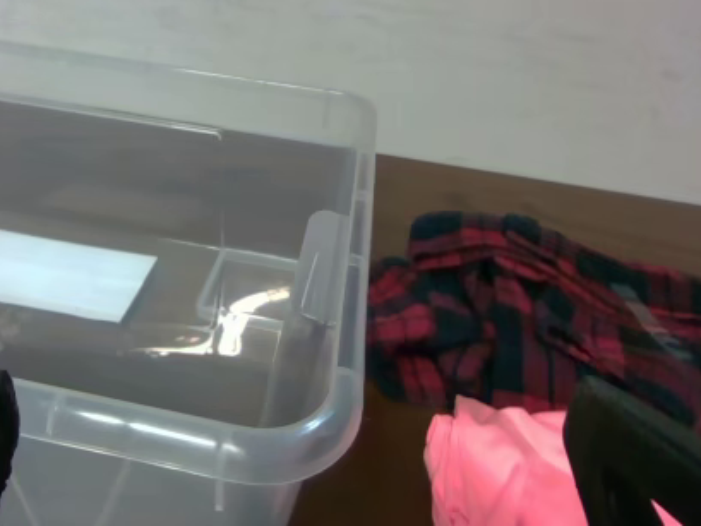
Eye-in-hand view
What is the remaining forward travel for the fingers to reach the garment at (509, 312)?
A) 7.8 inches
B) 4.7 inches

A

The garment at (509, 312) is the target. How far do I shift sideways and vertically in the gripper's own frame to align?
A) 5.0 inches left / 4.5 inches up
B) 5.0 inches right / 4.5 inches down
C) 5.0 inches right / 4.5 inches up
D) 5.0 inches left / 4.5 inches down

B

